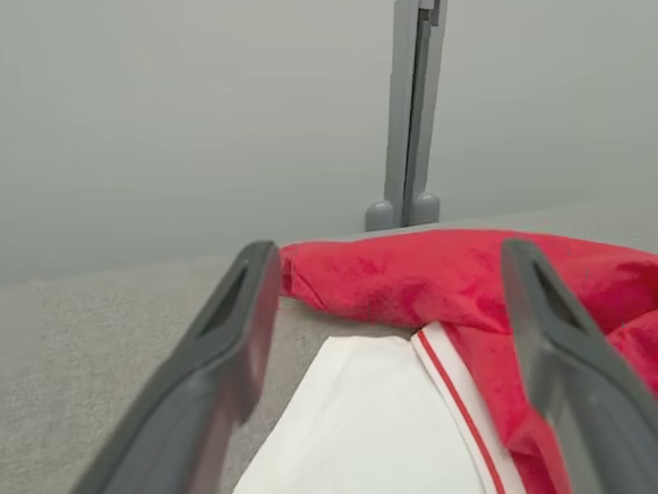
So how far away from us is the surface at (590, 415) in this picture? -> 69 millimetres
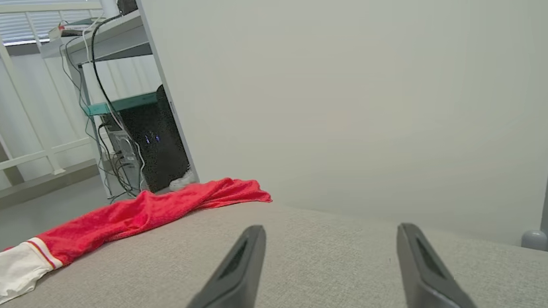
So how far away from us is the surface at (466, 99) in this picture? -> 501 millimetres
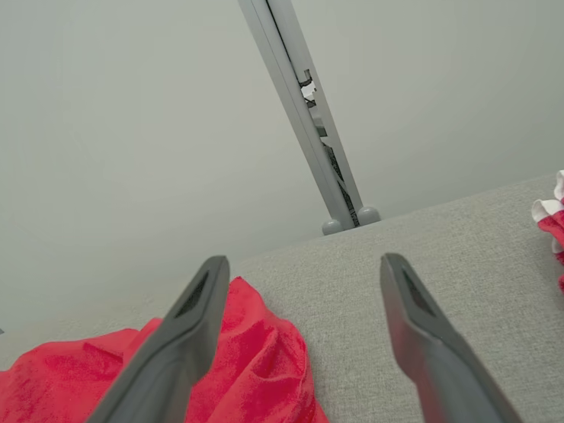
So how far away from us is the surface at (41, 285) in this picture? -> 870 millimetres
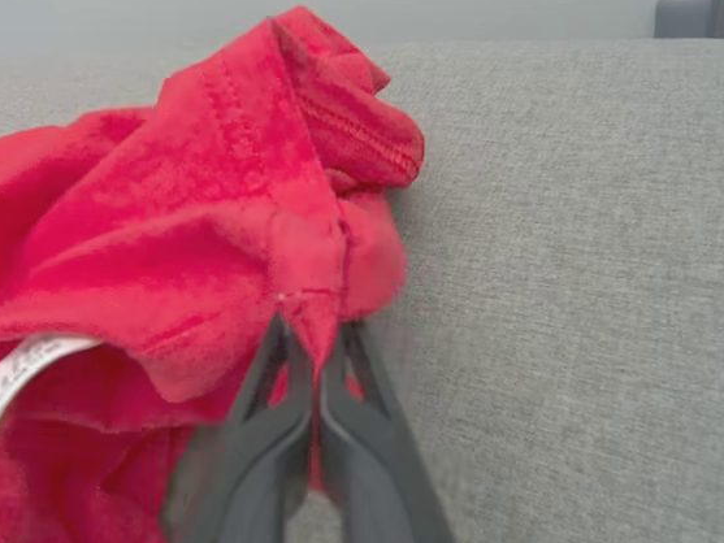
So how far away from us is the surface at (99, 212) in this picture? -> 128 millimetres
